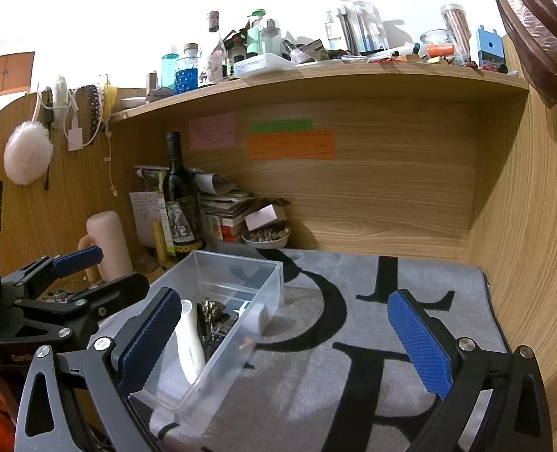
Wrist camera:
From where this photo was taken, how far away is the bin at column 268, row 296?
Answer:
13.2 in
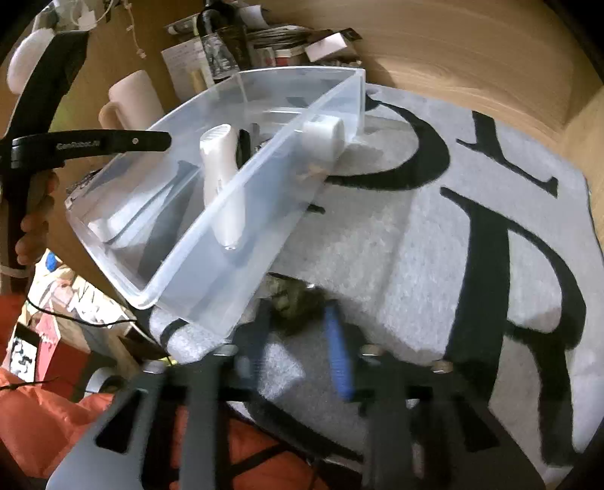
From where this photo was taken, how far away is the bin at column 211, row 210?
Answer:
3.3 in
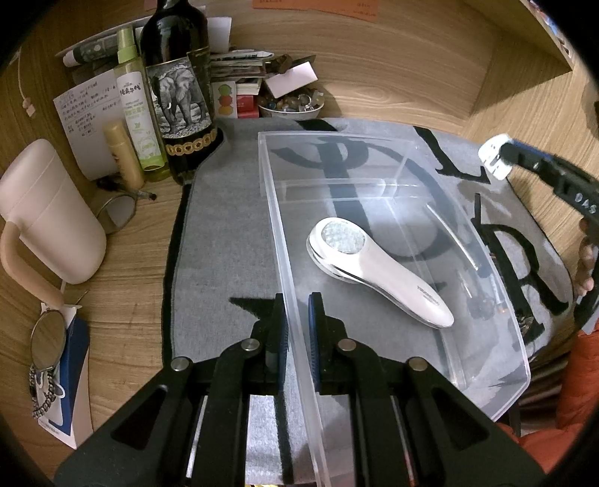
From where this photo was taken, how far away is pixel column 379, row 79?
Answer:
13.8 in
